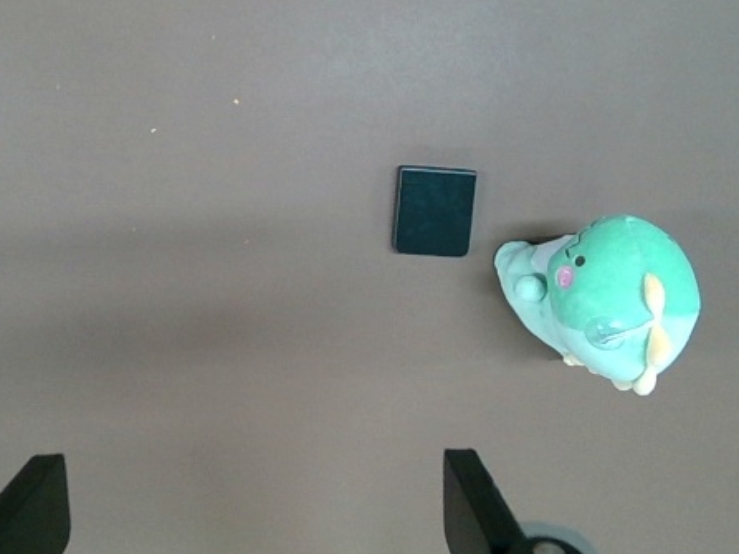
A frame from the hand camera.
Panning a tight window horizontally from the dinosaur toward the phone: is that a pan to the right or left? left
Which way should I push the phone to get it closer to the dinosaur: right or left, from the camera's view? right
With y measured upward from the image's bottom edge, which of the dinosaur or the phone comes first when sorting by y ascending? the dinosaur
